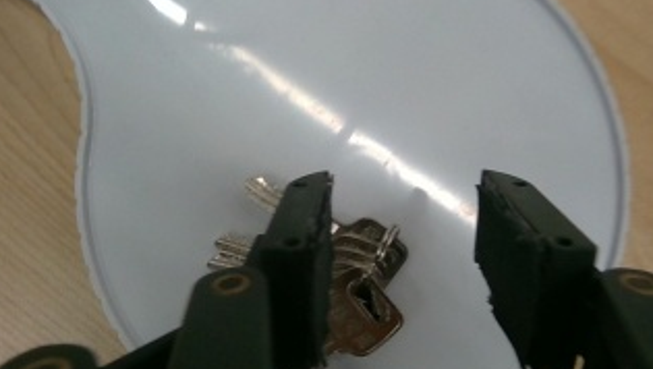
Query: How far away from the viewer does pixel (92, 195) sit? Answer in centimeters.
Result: The camera is 14.2 cm from pixel (92, 195).
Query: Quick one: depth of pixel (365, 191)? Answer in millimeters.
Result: About 143 mm.
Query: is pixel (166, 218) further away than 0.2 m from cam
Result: Nope
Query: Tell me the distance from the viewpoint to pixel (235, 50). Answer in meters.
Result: About 0.146 m.
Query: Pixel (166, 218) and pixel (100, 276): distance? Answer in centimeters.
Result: I get 2.5 cm.
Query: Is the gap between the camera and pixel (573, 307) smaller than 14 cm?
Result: Yep
